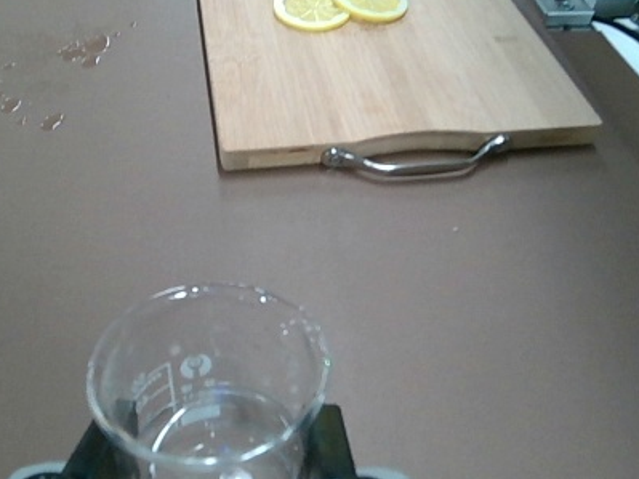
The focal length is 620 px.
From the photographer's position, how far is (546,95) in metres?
0.41

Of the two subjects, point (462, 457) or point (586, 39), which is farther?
point (586, 39)

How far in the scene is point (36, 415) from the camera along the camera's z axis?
261 mm

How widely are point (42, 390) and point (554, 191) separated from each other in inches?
11.73

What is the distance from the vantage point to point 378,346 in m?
0.30

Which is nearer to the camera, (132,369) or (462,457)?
(132,369)

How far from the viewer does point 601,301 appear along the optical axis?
0.33 m

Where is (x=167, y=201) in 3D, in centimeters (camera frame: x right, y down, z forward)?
(-8.7, -2.2, 34.6)

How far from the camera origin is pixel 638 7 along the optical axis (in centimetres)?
49.5

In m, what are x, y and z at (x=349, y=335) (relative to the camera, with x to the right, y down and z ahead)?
(0.014, 0.046, 0.301)

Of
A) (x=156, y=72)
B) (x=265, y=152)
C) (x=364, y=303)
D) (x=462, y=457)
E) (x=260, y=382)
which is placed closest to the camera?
(x=260, y=382)

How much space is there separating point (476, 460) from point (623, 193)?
0.20 metres

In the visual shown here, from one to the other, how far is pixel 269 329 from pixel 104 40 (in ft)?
1.18

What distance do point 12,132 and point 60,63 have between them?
7.6 cm

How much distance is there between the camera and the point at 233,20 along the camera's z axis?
1.439ft

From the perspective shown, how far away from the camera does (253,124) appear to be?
0.37 meters

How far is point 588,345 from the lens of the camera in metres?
0.31

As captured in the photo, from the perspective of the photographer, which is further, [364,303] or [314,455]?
[364,303]

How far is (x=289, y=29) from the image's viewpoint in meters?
0.43

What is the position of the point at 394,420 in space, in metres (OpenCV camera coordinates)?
(0.032, 0.078, 0.276)

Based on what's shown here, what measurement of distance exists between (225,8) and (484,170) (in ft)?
0.73

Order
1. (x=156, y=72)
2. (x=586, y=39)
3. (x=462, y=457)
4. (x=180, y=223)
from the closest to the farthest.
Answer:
(x=462, y=457) < (x=180, y=223) < (x=156, y=72) < (x=586, y=39)

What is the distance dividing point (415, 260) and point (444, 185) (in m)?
0.06
